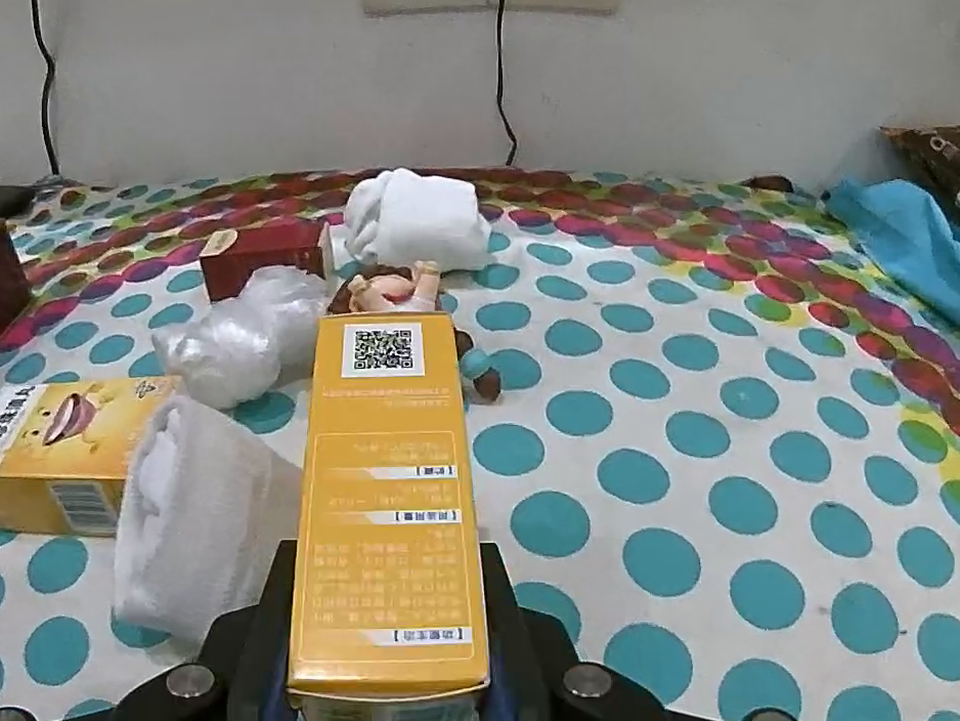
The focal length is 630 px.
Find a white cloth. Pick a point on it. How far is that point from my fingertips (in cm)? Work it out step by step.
Where the fingertips would meet: at (393, 574), depth ≈ 12.9 cm
White cloth: at (403, 215), depth ≈ 28.4 cm
Forward = object depth − fingertip depth = 28.4 − 12.9 = 15.5 cm
Right of the fingertips ≈ 0.6 cm
Down from the fingertips ≈ -12.2 cm
Total distance = √(forward² + right² + down²) = √(15.5² + 0.6² + (-12.2)²) = 19.7 cm
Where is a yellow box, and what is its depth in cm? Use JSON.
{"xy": [387, 654], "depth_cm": 8.7}
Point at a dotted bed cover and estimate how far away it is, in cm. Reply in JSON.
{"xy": [756, 474], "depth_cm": 18.7}
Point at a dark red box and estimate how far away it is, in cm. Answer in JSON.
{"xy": [233, 252], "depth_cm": 29.2}
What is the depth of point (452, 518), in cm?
10.3
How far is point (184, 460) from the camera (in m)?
0.159
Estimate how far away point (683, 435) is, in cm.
20.5
